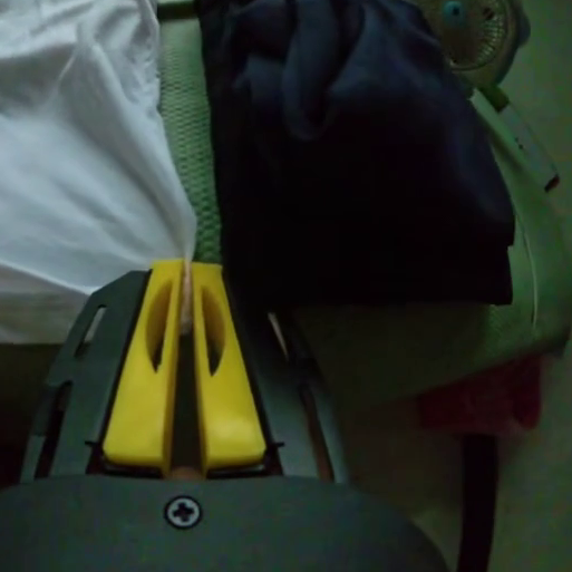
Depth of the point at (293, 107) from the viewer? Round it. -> about 9 cm
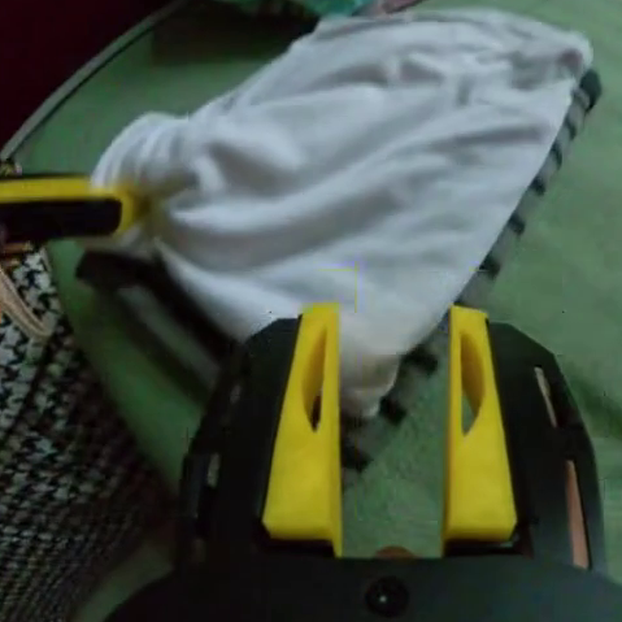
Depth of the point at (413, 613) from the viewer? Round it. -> about 4 cm
